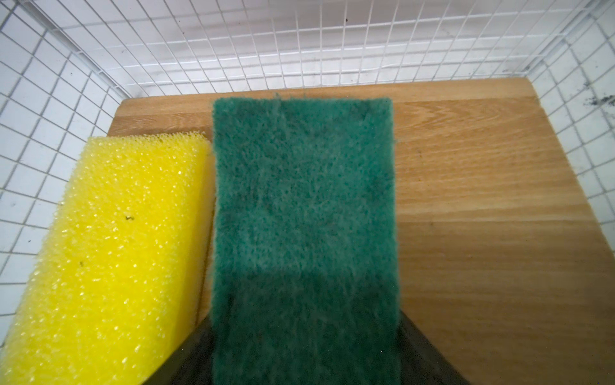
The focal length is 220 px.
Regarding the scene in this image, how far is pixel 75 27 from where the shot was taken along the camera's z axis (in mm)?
120

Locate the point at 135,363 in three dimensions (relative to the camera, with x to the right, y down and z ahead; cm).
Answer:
(-6.7, 6.4, 8.5)

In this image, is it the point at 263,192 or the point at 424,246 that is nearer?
the point at 263,192

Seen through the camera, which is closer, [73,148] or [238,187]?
[238,187]

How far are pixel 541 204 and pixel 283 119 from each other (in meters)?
0.14

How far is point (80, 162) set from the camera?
11.6 cm

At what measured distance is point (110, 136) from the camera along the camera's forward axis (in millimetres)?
151

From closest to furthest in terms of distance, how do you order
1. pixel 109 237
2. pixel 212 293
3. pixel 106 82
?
pixel 212 293 → pixel 109 237 → pixel 106 82

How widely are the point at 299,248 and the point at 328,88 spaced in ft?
0.39

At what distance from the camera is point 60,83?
125mm

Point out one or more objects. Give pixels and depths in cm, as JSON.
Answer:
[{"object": "yellow foam sponge", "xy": [110, 253], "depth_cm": 9.8}]

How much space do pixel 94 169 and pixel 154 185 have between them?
37 millimetres

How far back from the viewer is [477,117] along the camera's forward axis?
13.5cm

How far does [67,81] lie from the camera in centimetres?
12.9

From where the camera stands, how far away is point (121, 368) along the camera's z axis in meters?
0.08

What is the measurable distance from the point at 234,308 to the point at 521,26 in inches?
7.75

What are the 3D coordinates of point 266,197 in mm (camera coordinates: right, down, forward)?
(-14, 3, 74)

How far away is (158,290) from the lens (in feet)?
0.30
